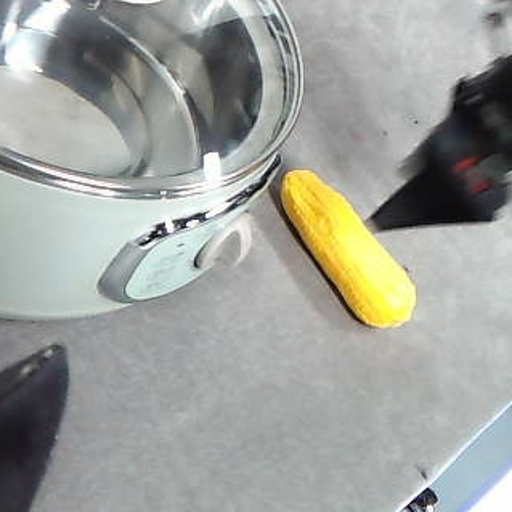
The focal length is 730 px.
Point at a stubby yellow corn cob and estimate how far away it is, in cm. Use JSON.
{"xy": [374, 284], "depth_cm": 50.2}
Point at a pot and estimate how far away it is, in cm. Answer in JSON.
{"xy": [47, 89], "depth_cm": 46.5}
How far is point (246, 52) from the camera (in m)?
0.437
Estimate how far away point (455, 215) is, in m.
0.495
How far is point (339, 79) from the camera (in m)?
0.674
